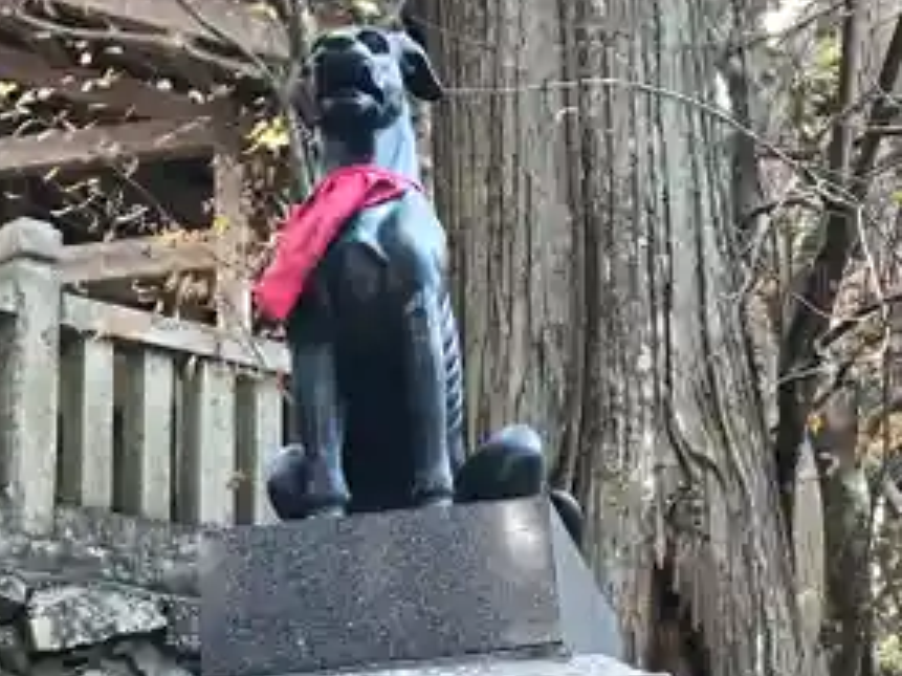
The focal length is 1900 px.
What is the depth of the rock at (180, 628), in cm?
954.7
